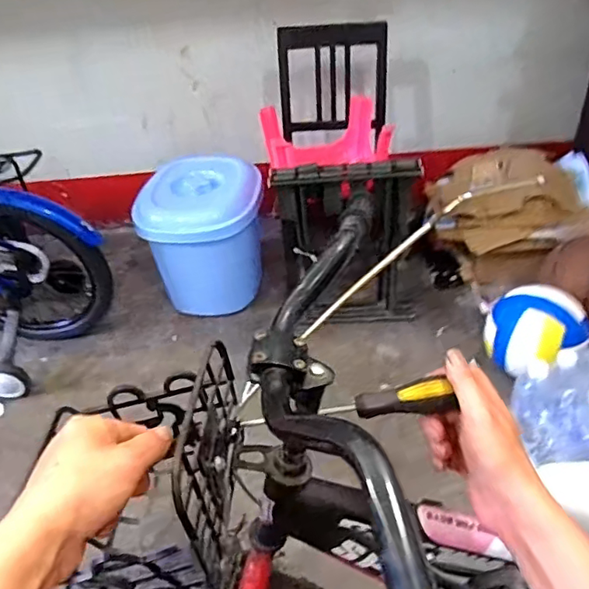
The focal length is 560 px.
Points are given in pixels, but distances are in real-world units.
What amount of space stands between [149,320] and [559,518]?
1.265 meters

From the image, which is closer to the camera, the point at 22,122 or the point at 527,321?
the point at 527,321

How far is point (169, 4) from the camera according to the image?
1.470 meters

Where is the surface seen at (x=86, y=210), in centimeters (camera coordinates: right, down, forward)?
(-67.8, -27.2, 181.2)

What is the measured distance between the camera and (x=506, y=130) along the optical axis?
5.352ft

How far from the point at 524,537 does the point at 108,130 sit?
158.3 centimetres

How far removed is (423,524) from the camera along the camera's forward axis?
20.93 inches

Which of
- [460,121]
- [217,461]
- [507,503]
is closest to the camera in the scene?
[507,503]

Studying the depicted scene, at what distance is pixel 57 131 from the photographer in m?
1.620

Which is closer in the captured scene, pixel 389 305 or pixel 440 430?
pixel 440 430

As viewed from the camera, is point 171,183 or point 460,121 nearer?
point 171,183

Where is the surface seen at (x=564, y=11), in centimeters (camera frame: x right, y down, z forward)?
(65.7, -68.9, 135.1)

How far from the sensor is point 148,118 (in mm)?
1644

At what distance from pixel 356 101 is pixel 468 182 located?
1.318 ft

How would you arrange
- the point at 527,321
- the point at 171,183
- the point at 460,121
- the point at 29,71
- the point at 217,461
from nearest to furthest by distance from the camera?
the point at 217,461 < the point at 527,321 < the point at 171,183 < the point at 29,71 < the point at 460,121

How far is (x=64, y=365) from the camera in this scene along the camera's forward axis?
142.1 centimetres

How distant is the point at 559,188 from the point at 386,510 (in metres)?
1.375

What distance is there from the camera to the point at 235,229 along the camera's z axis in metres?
1.363

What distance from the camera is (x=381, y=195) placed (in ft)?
3.940

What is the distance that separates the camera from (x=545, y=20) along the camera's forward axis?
1399mm

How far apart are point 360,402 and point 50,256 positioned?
124.8 centimetres

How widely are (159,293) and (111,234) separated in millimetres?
420

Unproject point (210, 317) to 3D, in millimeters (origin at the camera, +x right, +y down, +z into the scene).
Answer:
(-225, 61, 1479)
